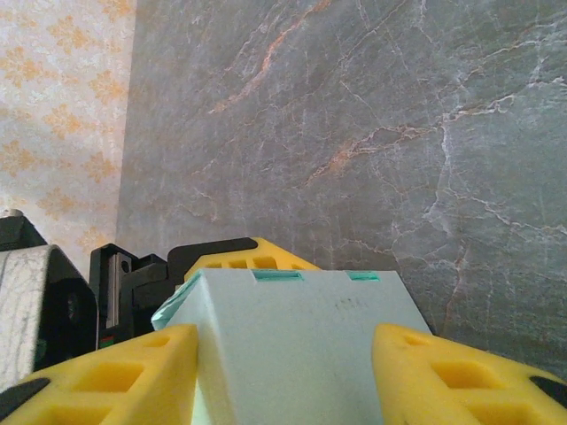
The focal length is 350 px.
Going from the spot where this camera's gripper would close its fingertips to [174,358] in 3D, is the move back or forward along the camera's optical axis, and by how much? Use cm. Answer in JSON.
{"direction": "back", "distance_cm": 2.0}

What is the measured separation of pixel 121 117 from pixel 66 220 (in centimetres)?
21.4

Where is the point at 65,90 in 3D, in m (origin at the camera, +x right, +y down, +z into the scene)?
(-0.376, -0.201, 0.580)

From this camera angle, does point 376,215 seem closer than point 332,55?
Yes

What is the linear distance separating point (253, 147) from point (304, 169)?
65 mm

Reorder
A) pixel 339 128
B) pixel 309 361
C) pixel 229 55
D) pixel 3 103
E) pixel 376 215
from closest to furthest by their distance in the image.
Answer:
pixel 309 361 < pixel 376 215 < pixel 339 128 < pixel 229 55 < pixel 3 103

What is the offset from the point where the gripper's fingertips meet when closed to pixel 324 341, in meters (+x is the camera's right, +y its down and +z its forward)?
(0.010, 0.003, 0.006)

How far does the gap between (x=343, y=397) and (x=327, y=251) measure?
4.46 inches

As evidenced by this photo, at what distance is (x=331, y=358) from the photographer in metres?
0.096

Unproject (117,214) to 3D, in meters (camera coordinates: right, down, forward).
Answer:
(-0.314, 0.009, 0.639)

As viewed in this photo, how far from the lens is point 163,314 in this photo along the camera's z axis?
4.32 inches

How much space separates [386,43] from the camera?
0.171m

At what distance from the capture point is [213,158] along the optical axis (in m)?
0.321

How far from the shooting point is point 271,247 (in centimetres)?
15.7

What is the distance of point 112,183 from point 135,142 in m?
0.147

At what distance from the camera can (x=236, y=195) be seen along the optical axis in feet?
0.938

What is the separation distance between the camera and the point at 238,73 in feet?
0.951

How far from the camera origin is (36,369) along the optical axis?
0.077m

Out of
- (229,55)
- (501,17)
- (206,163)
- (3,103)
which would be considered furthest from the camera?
(3,103)

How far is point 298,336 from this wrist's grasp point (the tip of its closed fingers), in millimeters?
5

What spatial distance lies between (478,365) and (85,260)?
725 millimetres

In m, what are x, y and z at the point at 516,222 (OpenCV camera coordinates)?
(0.082, 0.005, 0.123)

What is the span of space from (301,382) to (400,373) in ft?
0.086

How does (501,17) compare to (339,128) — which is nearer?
(501,17)

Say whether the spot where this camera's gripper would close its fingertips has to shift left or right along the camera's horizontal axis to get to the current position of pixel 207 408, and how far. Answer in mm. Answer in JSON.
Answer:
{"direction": "left", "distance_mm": 20}

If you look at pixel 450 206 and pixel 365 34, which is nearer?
pixel 450 206

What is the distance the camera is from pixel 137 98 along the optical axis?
21.94 inches
